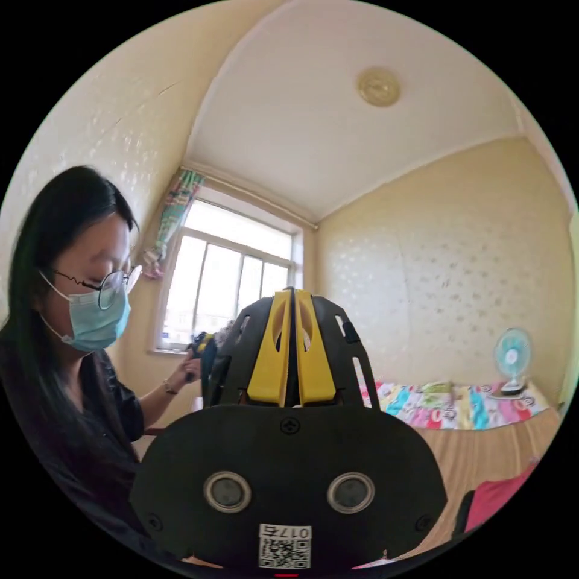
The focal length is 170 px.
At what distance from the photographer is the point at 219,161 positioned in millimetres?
1819

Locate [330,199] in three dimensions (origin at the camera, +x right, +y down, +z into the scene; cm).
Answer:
(66.7, -152.7, 239.7)

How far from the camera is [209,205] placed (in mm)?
2200

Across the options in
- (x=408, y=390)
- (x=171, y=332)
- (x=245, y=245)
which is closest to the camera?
(x=408, y=390)

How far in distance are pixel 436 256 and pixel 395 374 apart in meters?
1.312

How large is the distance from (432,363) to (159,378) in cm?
282.0

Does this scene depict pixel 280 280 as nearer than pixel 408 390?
No

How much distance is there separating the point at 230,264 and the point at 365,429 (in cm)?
243.6

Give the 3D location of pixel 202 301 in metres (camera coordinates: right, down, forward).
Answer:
(-1.083, 0.074, 1.968)

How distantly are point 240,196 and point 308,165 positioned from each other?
3.571ft

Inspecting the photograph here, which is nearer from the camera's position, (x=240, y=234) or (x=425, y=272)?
(x=425, y=272)

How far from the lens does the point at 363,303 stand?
198.0 centimetres

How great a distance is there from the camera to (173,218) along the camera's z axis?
1.654 metres

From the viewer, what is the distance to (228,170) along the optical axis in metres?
1.993

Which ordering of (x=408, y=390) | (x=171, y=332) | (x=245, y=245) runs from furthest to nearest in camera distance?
1. (x=245, y=245)
2. (x=171, y=332)
3. (x=408, y=390)

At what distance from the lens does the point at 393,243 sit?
1698 mm

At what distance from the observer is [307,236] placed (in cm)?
284.1

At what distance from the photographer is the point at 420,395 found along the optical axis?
1.058m

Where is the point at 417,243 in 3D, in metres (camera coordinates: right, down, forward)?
(1.382, -0.557, 1.455)

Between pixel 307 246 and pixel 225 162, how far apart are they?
1852 millimetres

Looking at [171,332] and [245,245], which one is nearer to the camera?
[171,332]

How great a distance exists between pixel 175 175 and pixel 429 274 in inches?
132.26

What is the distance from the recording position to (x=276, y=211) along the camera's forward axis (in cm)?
257.4
